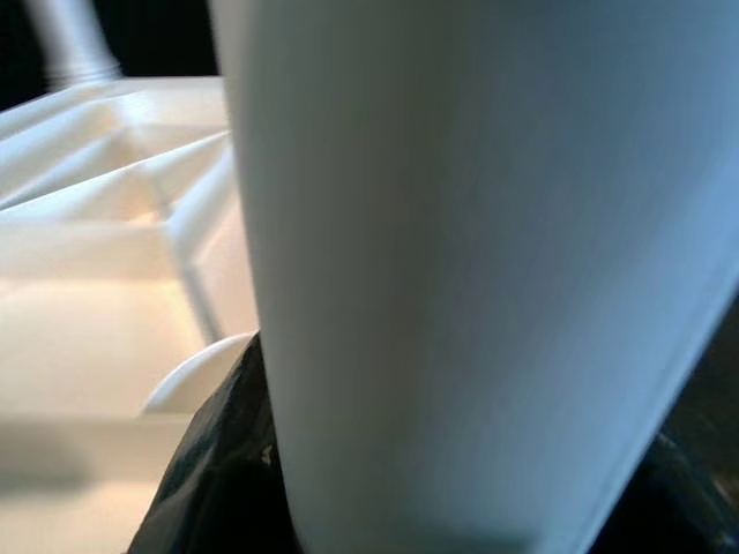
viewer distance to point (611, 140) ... 4cm
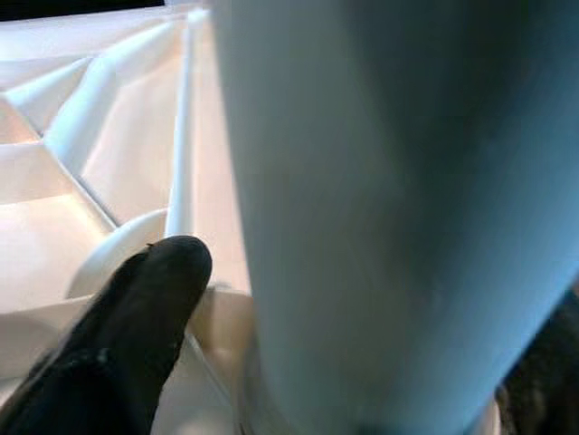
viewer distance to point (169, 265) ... 8cm
